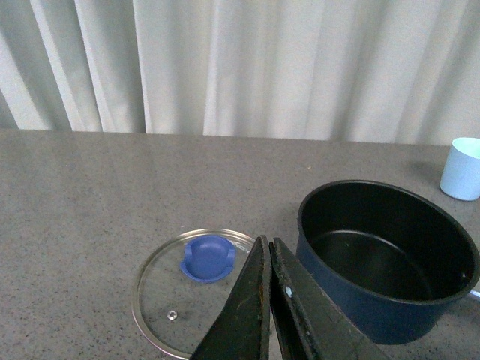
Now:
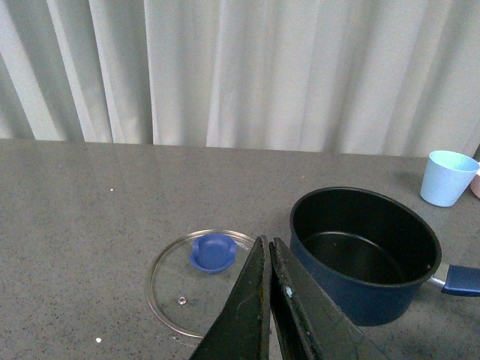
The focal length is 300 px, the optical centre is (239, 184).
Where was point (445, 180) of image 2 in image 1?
[469, 170]
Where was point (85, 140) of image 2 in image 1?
[72, 129]
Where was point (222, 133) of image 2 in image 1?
[220, 119]
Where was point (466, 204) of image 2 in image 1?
out of view
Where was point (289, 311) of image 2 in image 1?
on the gripper
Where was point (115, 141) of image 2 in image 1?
[104, 129]
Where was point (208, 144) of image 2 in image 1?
[205, 131]
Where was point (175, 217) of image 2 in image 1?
[167, 214]
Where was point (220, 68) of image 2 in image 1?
[218, 47]
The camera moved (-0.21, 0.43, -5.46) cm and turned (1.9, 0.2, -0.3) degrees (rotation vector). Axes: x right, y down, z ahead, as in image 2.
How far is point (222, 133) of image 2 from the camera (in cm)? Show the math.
Same point in image 1: (220, 119)
Lens distortion: small
Corrected for the turn = (220, 119) rotated by (-1.9, -0.2, 0.3) degrees = (219, 129)
Shift in y = 129 - 133 = -4 px, too small to triangulate
Depth ≈ 69.8 cm
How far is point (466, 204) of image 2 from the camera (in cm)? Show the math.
Same point in image 1: out of view, so can't triangulate
Depth ≈ 55.2 cm
